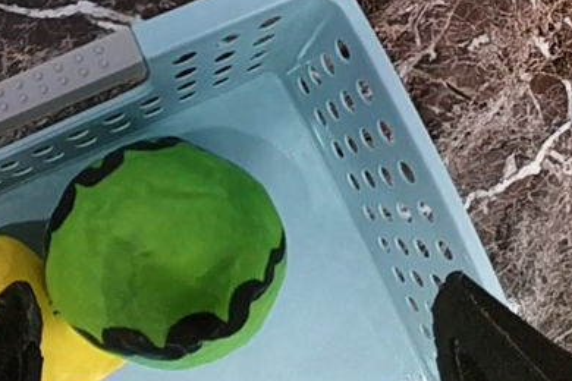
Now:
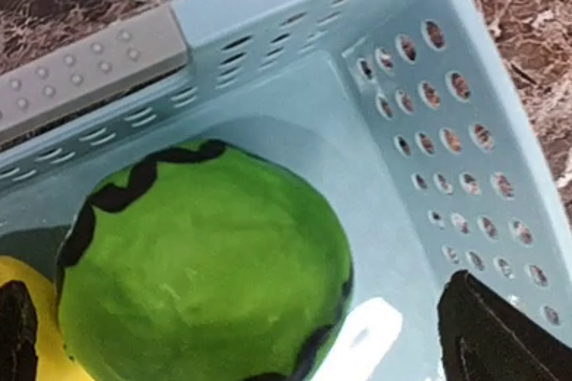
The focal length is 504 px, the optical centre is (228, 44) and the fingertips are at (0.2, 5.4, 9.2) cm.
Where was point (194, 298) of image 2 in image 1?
[147, 246]
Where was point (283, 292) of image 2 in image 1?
[217, 246]
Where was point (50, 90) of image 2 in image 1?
[44, 88]
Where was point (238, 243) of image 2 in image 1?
[182, 207]
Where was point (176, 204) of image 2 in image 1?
[137, 178]
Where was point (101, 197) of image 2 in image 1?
[81, 176]
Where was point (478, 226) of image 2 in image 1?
[398, 213]
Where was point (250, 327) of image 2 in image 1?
[190, 272]
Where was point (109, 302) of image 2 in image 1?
[83, 254]
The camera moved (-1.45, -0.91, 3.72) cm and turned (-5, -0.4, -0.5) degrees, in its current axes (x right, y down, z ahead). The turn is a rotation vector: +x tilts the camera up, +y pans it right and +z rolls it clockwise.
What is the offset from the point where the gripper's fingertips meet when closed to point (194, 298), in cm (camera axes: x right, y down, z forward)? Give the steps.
Match in image 1: (147, 246)
Lens distortion: large, but it mostly cancels out here
Without the rotation = (147, 246) rotated by (5, 0.4, 0.5) degrees = (151, 196)
Shift in y = 196 − 298 = -102 px
Pixels from centre = 196 − 44 = 152 px
Depth = (focal length × move down − pixels from centre × move ahead) ÷ shift = (504 × (-0.91) − 152 × 3.72) ÷ (-102) = (-458.64 − 565.44) ÷ (-102) = -1024.08 ÷ (-102) = 10.0 cm
Right of the camera ≈ -0.7 cm
Down from the camera ≈ 5.5 cm
From the fingertips = (right, down, depth) − fingertips = (-0.7, 5.5, 10.0) − (0.2, 5.4, 9.2) = (-0.9, 0.1, 0.8) cm
Between the fingers? maybe
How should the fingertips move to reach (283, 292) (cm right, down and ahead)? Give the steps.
Match in image 1: (217, 246)
Lens distortion: large, but it mostly cancels out here
Without the rotation = (217, 246) rotated by (5, 0.4, 0.5) degrees = (219, 196)
Shift in y = 196 − 292 = -96 px
Pixels from centre = 196 − 44 = 152 px
Depth = (focal length × move down − pixels from centre × move ahead) ÷ shift = (504 × (-0.91) − 152 × 3.72) ÷ (-96) = (-458.64 − 565.44) ÷ (-96) = -1024.08 ÷ (-96) = 10.7 cm
Right of the camera ≈ 1.3 cm
Down from the camera ≈ 5.8 cm
From the fingertips = (right, down, depth) − fingertips = (1.3, 5.8, 10.7) − (0.2, 5.4, 9.2) = (1.1, 0.4, 1.5) cm
Between the fingers? maybe
